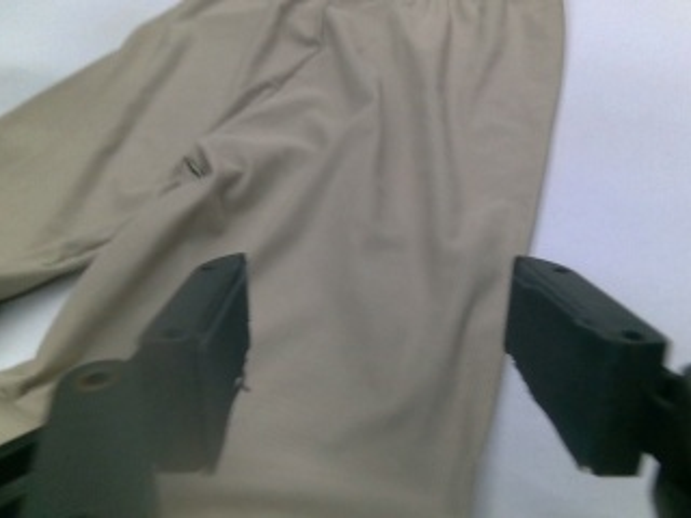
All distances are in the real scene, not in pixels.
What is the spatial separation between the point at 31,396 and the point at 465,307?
0.160m

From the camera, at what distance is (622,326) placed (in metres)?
0.072

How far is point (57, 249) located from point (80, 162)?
0.225ft

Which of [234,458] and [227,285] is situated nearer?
[227,285]

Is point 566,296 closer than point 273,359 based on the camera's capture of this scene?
Yes

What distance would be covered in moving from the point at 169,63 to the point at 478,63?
0.210m

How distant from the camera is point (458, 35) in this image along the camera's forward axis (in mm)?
312

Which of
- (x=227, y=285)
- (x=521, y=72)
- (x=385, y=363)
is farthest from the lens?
(x=521, y=72)

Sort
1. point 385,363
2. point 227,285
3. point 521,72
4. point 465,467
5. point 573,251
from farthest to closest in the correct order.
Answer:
point 521,72
point 573,251
point 385,363
point 465,467
point 227,285

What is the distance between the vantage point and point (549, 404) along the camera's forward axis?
83 mm

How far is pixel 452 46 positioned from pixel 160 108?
19.0 cm

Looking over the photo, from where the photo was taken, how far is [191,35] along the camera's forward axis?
0.351 m

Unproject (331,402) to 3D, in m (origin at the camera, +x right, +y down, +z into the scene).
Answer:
(-0.005, 0.048, 0.157)

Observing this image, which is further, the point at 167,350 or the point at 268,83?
the point at 268,83

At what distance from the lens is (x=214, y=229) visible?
21.5 centimetres

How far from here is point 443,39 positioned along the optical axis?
1.012ft

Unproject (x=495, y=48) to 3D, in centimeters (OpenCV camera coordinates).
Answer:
(9.5, -13.3, 29.7)

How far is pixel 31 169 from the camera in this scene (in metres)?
0.261

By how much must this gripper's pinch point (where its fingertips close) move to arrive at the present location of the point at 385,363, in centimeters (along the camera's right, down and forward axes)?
(0.7, 3.0, 5.2)

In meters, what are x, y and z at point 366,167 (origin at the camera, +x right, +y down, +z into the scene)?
(0.010, -0.046, 0.234)

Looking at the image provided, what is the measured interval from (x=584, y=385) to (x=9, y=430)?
0.167 meters

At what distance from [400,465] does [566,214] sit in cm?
12.7

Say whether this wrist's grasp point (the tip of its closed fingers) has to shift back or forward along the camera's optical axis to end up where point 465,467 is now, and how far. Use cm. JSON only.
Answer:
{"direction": "forward", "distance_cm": 2.8}

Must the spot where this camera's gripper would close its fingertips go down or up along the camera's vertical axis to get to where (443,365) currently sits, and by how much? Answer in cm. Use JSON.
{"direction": "down", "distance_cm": 3.0}

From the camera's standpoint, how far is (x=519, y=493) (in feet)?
0.440

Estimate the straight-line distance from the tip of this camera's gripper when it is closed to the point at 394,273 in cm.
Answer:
7.8

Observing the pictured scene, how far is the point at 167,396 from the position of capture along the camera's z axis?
6.7cm
